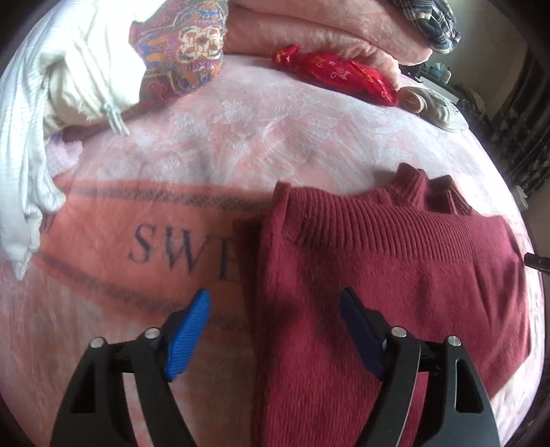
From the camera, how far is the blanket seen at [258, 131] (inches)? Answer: 10.1 inches
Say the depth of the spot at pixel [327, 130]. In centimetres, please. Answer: 27.4 centimetres
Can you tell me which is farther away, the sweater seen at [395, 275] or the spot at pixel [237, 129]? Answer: the spot at pixel [237, 129]
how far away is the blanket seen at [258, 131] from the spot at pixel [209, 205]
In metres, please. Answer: 0.133 metres
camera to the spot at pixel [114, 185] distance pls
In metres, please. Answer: 0.195 metres
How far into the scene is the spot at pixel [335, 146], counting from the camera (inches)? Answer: 10.2 inches
